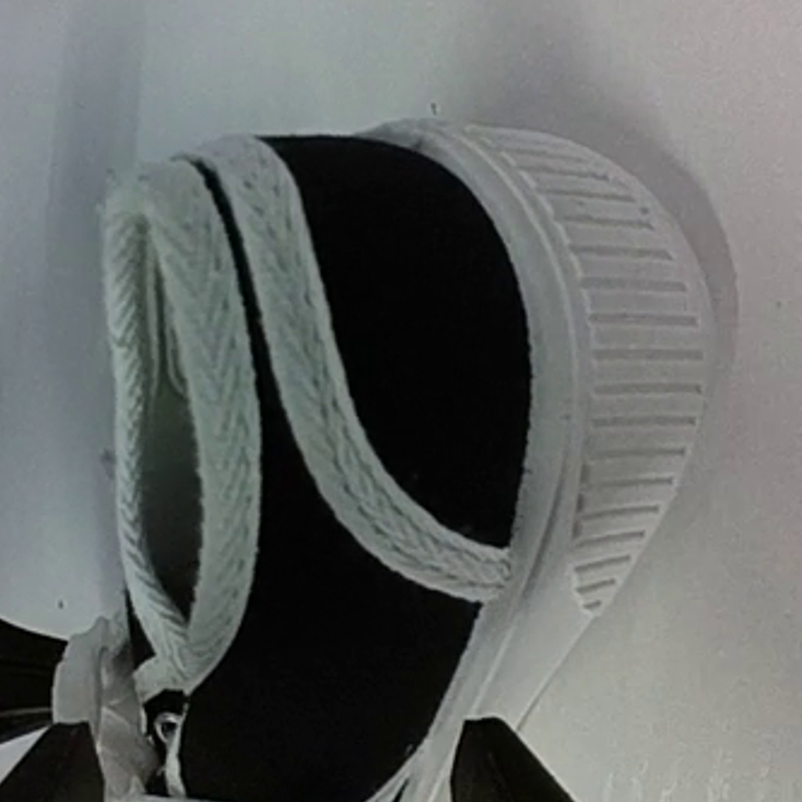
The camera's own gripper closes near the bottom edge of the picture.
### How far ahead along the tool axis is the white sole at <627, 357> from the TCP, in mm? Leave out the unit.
33

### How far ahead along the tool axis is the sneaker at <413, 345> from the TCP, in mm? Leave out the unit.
23

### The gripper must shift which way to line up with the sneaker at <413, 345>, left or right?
right

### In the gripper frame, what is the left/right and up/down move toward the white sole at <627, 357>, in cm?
4.8 right, then 3.9 up

